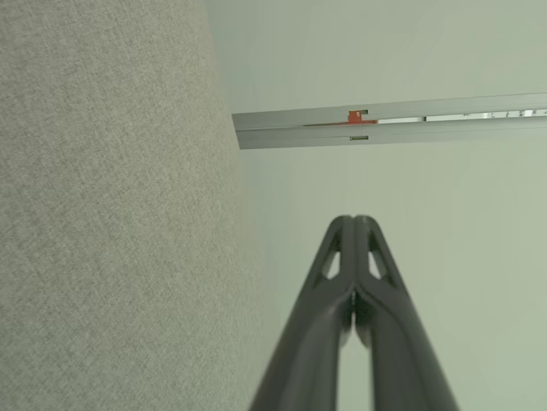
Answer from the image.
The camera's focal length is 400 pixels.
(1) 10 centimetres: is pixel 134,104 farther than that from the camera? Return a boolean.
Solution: True
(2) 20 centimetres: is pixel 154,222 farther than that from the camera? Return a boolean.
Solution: True
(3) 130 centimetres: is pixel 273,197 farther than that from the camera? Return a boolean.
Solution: False
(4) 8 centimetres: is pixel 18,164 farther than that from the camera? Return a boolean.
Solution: True
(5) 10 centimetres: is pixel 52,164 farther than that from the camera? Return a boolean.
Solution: True
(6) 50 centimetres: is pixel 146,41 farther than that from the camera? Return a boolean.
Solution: False
